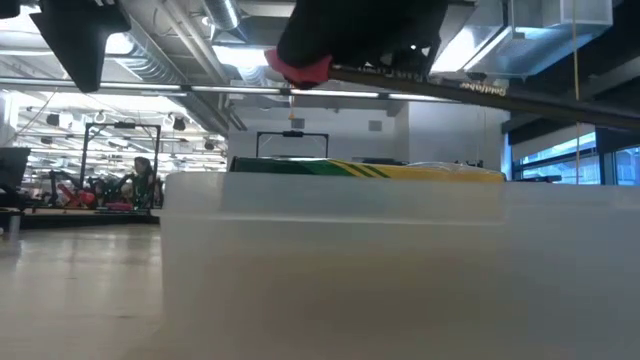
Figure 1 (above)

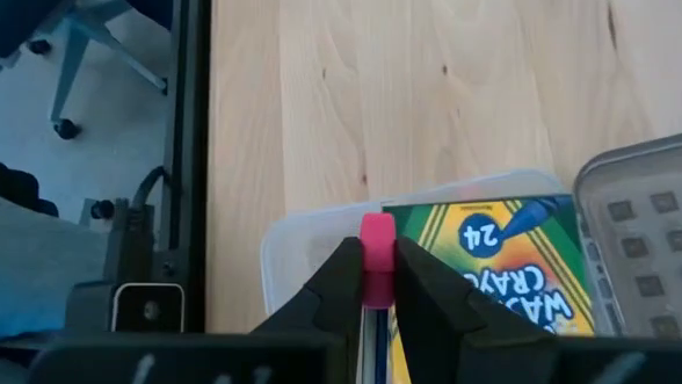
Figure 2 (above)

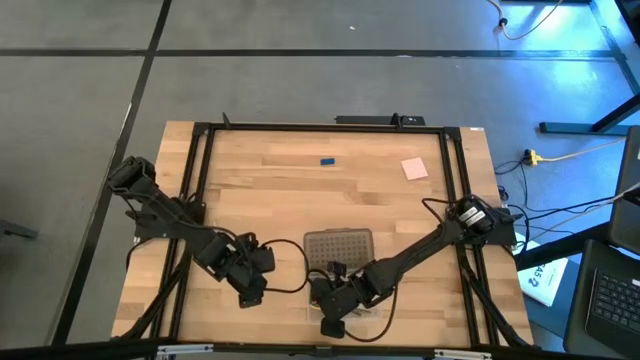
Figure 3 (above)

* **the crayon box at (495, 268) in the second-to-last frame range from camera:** 135 mm
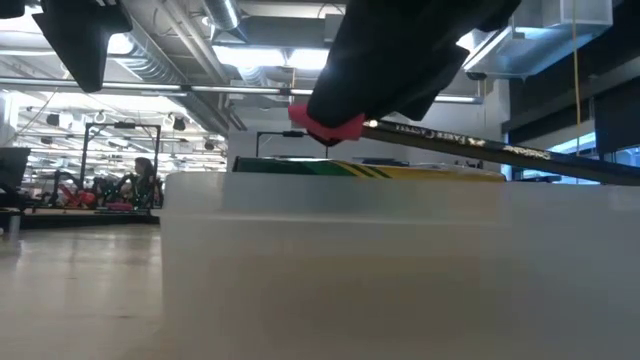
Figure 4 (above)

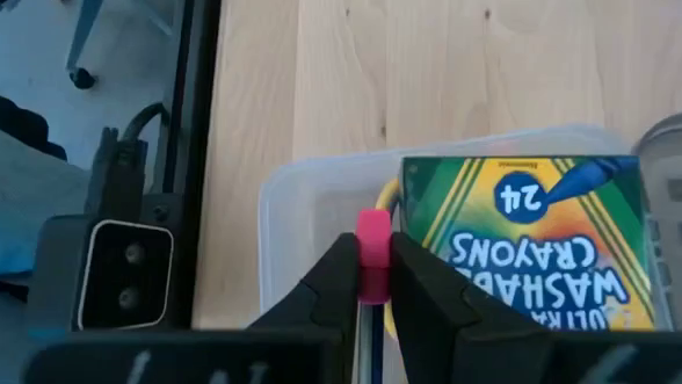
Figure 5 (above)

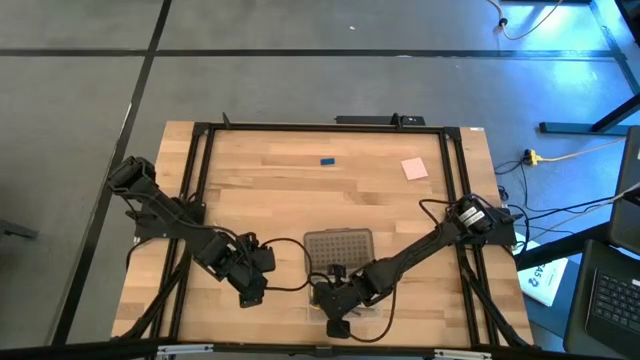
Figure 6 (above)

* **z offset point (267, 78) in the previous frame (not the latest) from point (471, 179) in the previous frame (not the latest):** 85 mm
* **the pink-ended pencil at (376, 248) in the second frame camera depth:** 101 mm
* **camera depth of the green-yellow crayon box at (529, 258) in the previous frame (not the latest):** 110 mm
